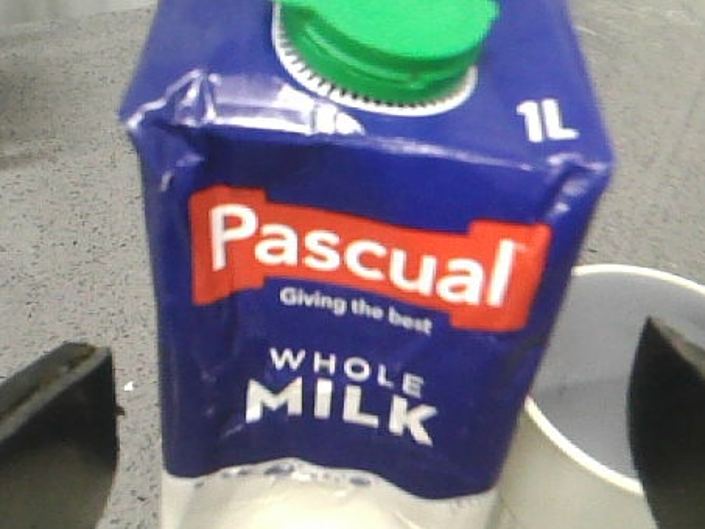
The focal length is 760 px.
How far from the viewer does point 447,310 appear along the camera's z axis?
121mm

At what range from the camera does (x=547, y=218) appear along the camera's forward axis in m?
0.111

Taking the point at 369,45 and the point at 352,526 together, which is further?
the point at 352,526

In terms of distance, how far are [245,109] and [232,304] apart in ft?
0.107

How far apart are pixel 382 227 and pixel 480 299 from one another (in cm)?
2.0

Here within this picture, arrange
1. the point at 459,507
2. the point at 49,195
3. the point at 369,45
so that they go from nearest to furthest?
1. the point at 369,45
2. the point at 459,507
3. the point at 49,195

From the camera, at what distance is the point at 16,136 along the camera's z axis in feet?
1.371

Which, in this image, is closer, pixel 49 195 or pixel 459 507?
pixel 459 507

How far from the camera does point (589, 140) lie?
0.365 ft

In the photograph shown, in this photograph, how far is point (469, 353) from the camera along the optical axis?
0.413 ft

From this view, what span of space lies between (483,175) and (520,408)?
5.0cm

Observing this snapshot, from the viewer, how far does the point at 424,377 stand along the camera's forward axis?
0.129 metres

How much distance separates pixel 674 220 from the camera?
16.99 inches

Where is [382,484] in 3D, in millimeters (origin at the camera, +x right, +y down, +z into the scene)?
(6, 41, 145)

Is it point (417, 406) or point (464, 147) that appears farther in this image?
point (417, 406)

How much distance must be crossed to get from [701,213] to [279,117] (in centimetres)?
39.6

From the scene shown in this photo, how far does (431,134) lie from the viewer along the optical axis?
0.352 ft

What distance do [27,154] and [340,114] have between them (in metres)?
0.345

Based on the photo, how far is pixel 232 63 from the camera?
109mm

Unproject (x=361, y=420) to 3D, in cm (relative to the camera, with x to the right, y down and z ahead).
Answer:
(0.2, 2.7, 13.7)

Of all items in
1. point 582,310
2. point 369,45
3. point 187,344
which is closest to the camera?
point 369,45

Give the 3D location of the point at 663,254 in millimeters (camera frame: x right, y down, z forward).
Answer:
(166, -5, 407)

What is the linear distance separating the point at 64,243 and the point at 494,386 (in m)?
0.278
